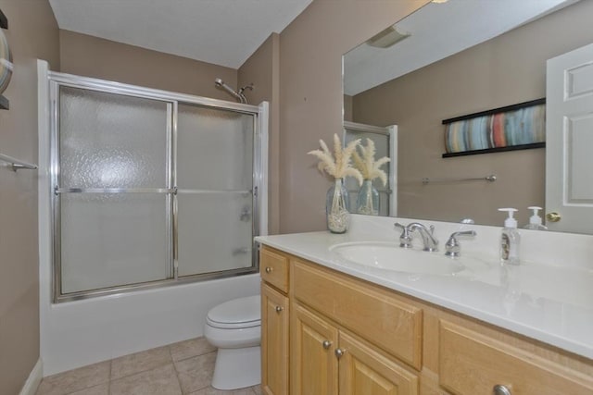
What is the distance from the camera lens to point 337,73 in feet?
5.54

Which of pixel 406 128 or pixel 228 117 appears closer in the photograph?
pixel 406 128

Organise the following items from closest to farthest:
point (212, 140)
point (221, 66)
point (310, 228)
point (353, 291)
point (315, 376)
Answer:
point (353, 291)
point (315, 376)
point (310, 228)
point (212, 140)
point (221, 66)

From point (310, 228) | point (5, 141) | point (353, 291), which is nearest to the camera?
point (353, 291)

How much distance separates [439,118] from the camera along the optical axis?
48.1 inches

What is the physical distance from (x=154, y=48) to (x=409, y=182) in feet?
8.13

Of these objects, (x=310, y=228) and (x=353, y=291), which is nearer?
(x=353, y=291)

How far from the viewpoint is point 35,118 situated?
1.59 metres

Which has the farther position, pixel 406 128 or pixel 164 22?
pixel 164 22

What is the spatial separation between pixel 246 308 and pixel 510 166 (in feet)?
4.79

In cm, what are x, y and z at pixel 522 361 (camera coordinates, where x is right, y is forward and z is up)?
(38, 47, -27)

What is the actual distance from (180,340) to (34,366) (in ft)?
2.54

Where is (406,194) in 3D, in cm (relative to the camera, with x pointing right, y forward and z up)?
(52, 134, 1)

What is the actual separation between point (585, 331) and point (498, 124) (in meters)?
0.79

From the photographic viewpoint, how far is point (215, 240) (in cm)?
236

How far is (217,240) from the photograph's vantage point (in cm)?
237

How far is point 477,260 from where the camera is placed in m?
0.93

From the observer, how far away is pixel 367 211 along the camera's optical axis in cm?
154

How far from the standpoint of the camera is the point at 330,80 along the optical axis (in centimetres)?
174

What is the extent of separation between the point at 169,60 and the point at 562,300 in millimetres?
3043

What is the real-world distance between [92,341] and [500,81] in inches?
98.3

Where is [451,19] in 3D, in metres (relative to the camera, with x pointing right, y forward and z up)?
(0.63, 1.17, 0.73)

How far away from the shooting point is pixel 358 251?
1205 mm
